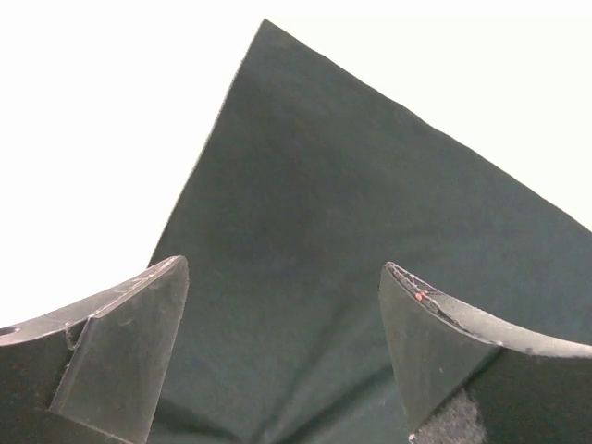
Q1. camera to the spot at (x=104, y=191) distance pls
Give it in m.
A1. 0.192 m

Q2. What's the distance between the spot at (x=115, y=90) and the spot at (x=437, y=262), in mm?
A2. 221 mm

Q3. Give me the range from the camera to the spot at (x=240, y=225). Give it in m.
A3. 0.214 m

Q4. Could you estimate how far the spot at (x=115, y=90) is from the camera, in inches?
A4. 6.9 in

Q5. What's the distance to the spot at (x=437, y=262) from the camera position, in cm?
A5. 25.1 cm

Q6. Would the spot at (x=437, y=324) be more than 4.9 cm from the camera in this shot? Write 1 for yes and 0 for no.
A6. 1

